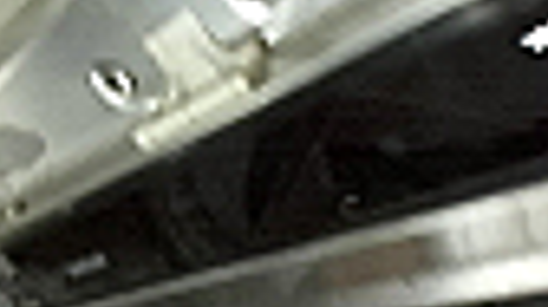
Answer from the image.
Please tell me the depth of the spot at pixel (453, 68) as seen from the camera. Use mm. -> The depth is 149 millimeters.
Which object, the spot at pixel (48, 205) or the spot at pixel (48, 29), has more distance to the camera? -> That would be the spot at pixel (48, 205).
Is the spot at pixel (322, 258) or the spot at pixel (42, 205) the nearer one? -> The spot at pixel (322, 258) is closer.
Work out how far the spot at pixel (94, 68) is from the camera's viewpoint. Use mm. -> I'd say 195 millimeters.
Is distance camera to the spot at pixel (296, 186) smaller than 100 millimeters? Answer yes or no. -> no
